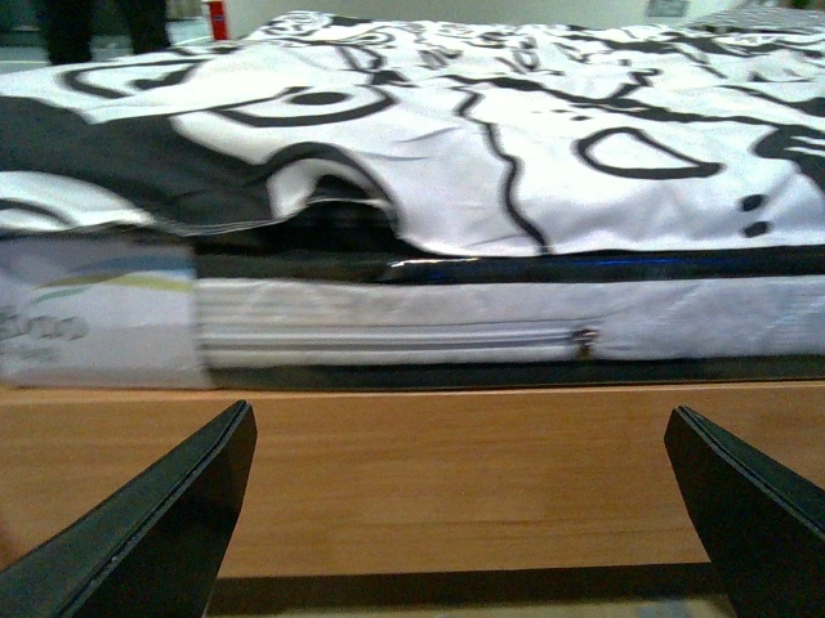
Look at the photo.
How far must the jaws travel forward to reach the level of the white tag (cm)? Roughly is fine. 15 centimeters
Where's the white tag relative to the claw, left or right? left
